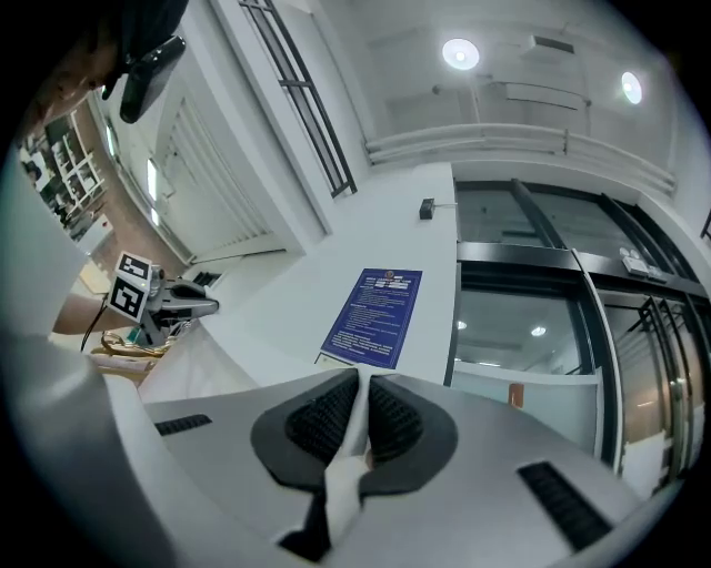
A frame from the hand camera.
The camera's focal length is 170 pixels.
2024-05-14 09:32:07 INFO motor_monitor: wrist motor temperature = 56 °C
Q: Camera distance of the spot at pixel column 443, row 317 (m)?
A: 0.54 meters.
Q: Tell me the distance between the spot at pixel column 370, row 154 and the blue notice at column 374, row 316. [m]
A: 3.00 meters.
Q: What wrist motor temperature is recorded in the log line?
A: 56 °C
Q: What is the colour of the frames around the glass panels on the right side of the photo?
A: The frames around the glass panels are black.
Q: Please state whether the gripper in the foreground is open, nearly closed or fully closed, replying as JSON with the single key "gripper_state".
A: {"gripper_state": "nearly closed"}
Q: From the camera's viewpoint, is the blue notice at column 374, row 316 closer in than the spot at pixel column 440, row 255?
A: Yes.
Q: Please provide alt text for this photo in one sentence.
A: A fisheye view past a gripper's dark jaws shows a white-walled interior with a poster, dark-framed glass panels and a second device bearing black-and-white square markers.
